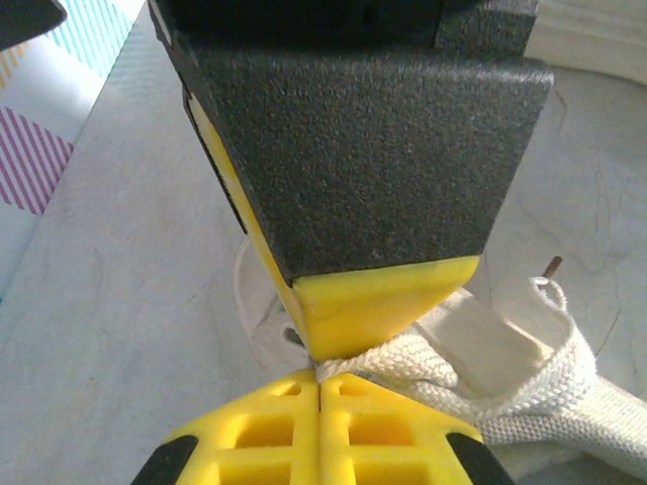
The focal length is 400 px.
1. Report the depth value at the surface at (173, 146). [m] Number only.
0.356
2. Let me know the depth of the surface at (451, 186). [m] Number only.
0.063
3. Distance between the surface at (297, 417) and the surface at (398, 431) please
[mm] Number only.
18
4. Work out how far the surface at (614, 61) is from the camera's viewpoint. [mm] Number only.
187
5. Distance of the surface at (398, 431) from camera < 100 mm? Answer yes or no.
Yes.
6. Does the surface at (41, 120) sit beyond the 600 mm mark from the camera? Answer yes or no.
No.
